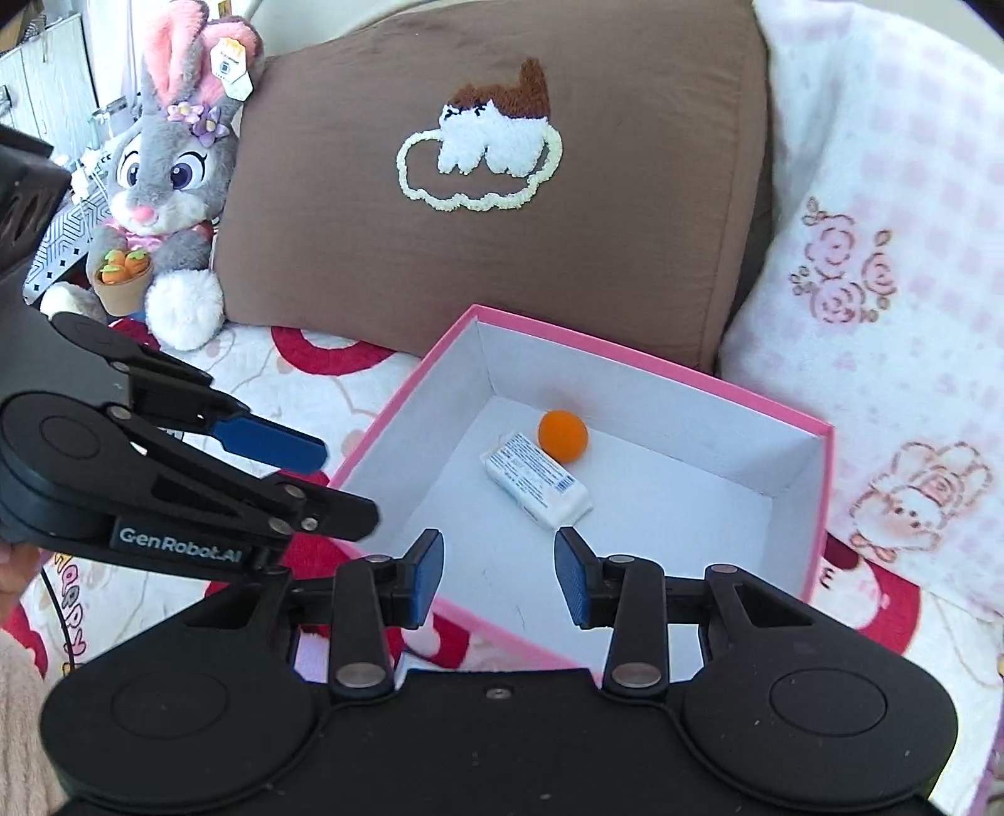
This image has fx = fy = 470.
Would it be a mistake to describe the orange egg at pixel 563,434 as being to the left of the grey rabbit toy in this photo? Yes.
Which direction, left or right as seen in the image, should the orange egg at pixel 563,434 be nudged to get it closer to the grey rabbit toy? Left.
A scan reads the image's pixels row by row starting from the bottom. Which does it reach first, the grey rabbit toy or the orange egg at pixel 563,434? The orange egg.
